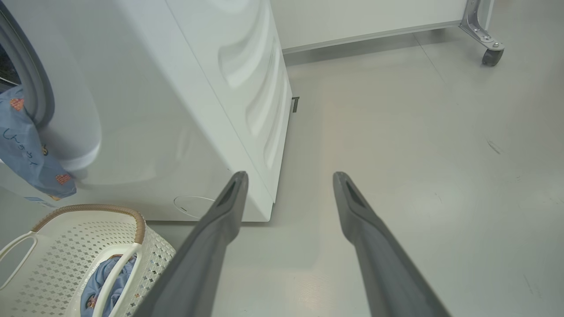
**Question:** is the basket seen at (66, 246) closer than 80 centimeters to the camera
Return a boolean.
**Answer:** true

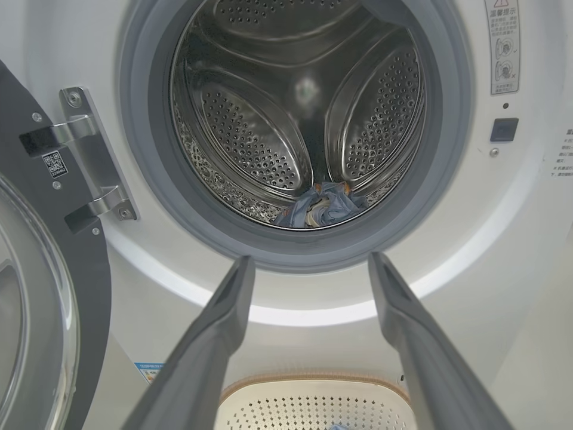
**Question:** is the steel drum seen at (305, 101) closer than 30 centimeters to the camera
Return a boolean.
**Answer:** false

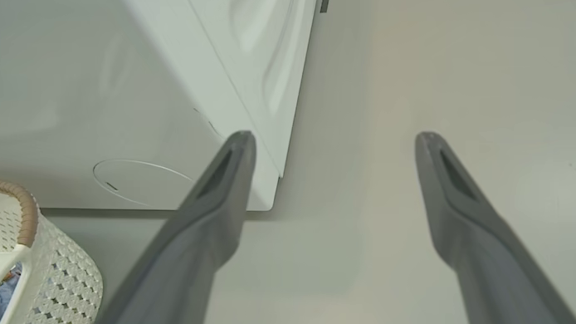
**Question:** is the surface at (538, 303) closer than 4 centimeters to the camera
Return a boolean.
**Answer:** false

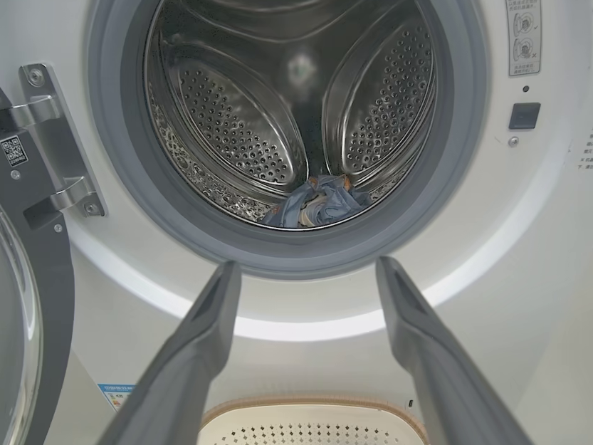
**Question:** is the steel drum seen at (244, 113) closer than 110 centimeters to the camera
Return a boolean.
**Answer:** true

